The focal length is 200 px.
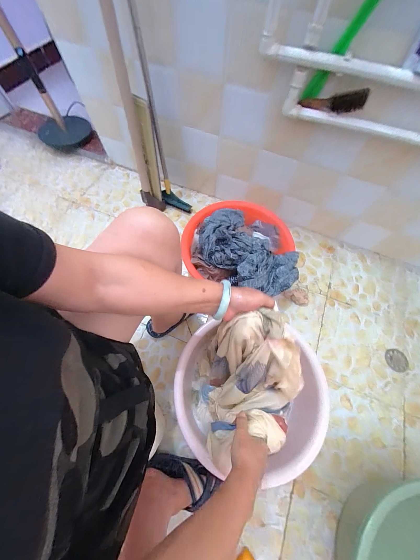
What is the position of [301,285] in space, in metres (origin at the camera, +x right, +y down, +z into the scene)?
(0.364, 0.021, 0.779)

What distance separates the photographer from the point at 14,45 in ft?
2.102

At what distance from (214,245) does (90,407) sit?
1.603ft

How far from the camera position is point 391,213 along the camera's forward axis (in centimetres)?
70.0

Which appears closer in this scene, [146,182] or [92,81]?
[92,81]

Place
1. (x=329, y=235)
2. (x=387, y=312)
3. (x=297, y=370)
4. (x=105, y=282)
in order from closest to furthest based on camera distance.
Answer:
1. (x=105, y=282)
2. (x=297, y=370)
3. (x=387, y=312)
4. (x=329, y=235)

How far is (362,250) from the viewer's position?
0.842 meters

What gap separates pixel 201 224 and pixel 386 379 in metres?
0.820

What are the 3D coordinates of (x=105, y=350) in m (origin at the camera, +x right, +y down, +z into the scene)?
(-0.180, 0.121, 0.338)

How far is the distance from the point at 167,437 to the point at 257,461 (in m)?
0.348

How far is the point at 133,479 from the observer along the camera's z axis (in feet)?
1.134

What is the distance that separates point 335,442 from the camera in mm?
578

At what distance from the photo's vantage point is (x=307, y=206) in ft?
2.620

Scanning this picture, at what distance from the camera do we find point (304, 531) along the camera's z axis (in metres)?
0.507

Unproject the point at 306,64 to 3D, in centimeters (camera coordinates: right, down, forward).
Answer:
(21.7, -48.4, 44.1)

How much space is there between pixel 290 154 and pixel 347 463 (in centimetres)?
96.1

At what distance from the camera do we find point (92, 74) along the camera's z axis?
57.2 centimetres

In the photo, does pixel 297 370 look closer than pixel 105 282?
No

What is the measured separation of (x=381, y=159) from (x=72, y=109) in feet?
4.256

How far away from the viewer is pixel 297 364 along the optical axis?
39.8 centimetres

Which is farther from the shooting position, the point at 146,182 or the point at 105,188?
the point at 105,188

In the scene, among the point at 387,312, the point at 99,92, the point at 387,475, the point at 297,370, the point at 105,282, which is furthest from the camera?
the point at 387,312

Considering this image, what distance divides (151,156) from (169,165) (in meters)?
0.156
